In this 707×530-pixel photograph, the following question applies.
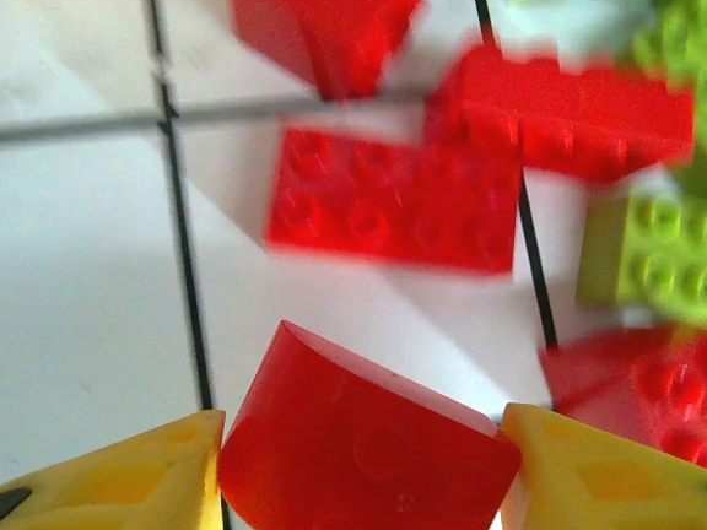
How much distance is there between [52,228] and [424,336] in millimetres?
105

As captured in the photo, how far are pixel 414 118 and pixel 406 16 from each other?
0.099 feet

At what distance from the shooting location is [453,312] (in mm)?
140

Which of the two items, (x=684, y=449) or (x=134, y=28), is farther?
(x=134, y=28)

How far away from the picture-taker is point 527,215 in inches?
5.79

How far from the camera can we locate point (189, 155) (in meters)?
0.134

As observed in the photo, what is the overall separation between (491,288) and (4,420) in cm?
13.4

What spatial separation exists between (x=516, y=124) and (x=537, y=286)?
0.050 meters

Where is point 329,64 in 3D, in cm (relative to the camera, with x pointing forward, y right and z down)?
(12.2, -0.6, -5.1)

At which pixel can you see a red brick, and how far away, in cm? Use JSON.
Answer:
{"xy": [354, 477], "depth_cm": 7.4}

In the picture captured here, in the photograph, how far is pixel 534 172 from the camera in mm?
148

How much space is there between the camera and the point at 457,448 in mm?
75

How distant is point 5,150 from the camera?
127 mm

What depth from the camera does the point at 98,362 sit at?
125mm

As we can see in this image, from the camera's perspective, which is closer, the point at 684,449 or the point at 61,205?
the point at 684,449

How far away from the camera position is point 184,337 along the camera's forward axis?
0.129 m

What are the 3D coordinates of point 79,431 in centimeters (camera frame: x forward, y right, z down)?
(12.2, -7.0, 4.2)
